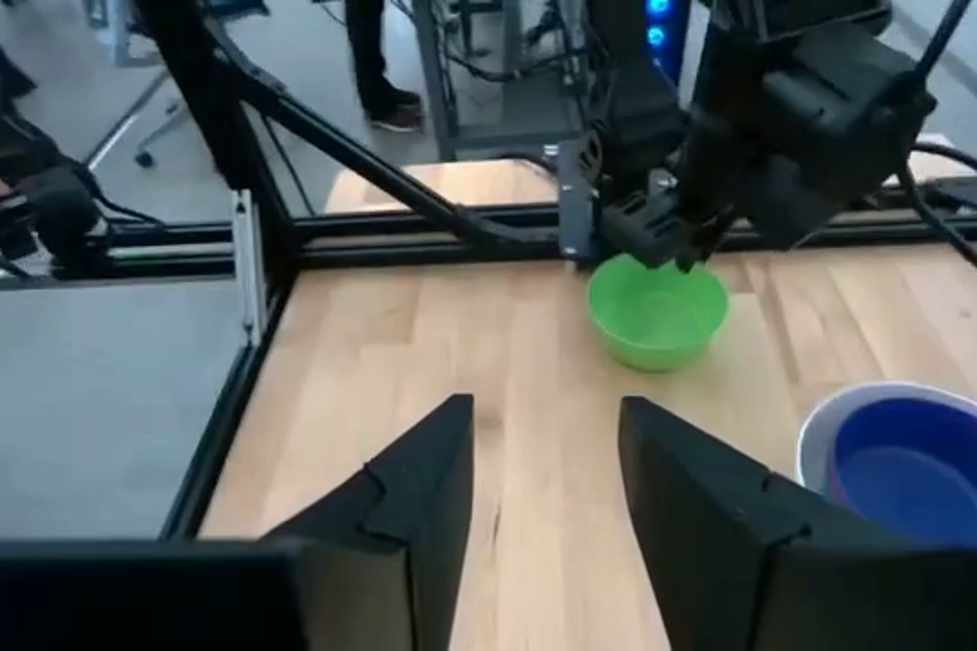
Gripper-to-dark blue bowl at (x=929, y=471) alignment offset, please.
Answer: 293 mm right, 185 mm down.
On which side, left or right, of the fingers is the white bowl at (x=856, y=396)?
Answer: Right.
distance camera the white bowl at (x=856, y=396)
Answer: 410 mm.
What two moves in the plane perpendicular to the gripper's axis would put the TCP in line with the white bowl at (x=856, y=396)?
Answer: 239 mm right, 134 mm down.
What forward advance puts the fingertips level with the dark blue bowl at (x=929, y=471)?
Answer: 255 mm.
